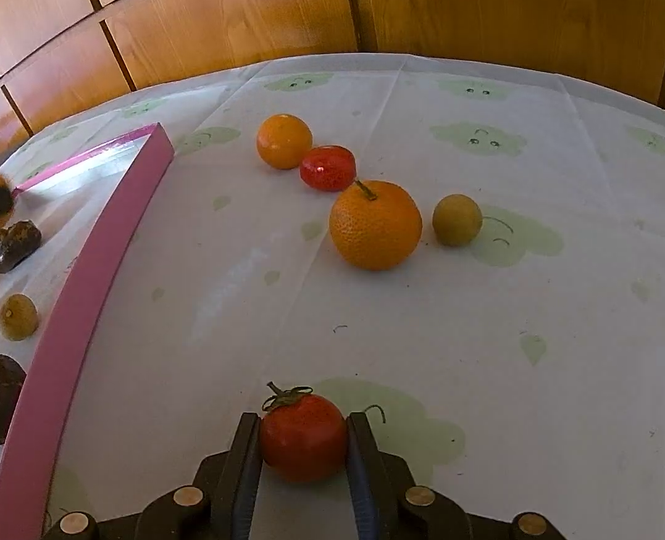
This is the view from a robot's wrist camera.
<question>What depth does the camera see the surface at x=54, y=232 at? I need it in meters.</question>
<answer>I'd say 0.245 meters.</answer>
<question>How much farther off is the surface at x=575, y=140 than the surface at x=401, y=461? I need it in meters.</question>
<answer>by 0.147 meters</answer>
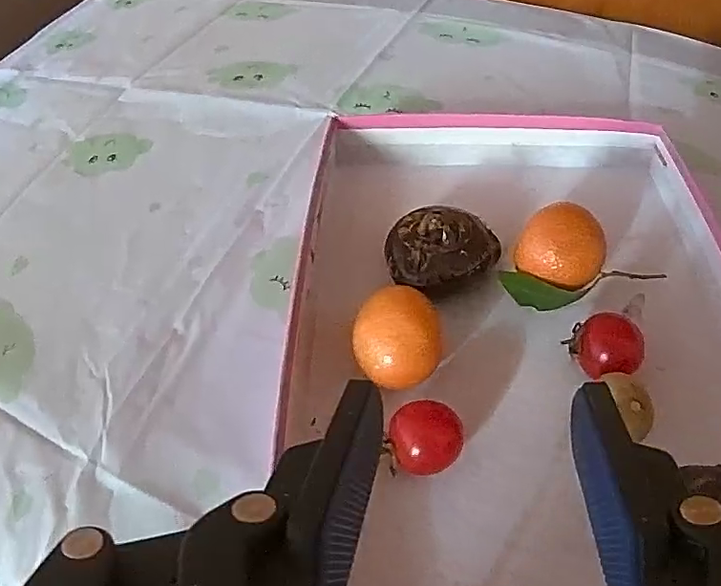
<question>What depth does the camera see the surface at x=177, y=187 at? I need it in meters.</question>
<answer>I'd say 0.326 meters.</answer>
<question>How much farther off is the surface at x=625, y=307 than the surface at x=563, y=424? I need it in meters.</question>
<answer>by 0.033 meters</answer>
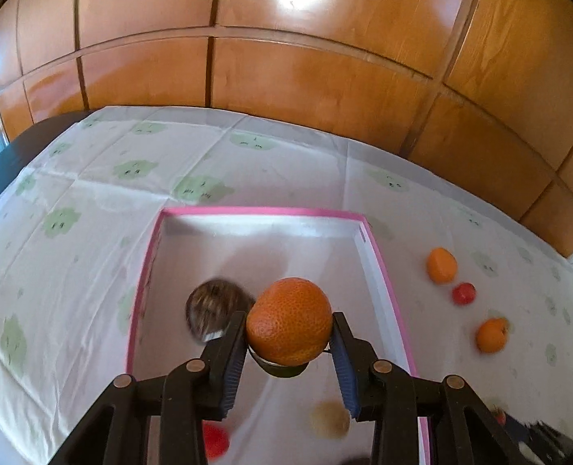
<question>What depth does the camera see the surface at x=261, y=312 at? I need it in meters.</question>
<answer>I'd say 0.097 meters.</answer>
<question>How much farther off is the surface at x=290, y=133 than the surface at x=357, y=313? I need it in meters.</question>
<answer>by 0.188 meters</answer>
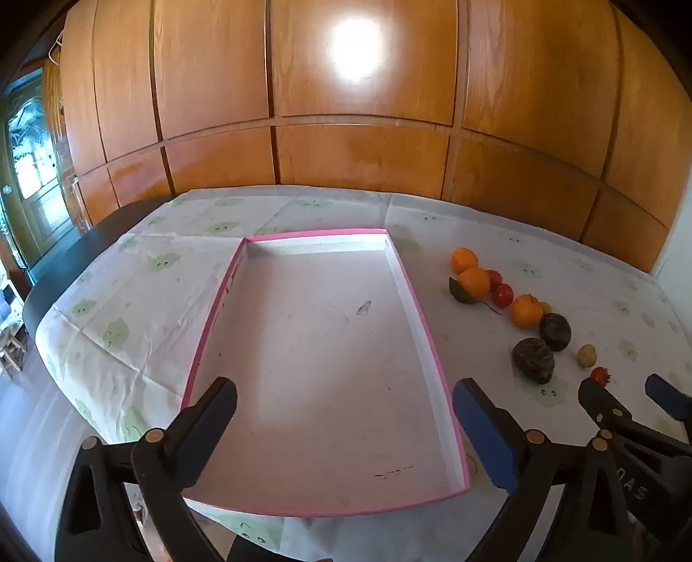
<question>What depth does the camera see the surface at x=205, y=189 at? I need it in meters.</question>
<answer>I'd say 0.595 meters.</answer>
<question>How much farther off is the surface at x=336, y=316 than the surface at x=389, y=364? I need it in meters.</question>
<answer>by 0.040 meters</answer>
